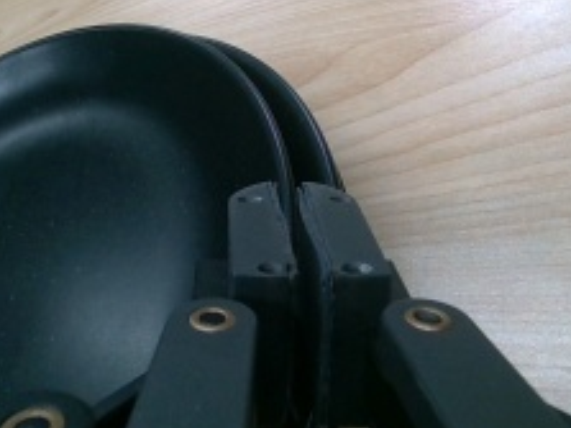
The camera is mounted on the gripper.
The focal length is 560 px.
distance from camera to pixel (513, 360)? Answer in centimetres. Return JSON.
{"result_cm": 13.2}

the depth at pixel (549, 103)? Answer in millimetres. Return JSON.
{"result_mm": 163}

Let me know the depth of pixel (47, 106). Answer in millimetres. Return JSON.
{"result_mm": 207}

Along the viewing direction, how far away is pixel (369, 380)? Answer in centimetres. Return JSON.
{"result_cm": 7.9}

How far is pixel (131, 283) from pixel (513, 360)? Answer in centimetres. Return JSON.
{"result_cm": 10.4}

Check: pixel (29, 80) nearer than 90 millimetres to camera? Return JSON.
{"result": false}

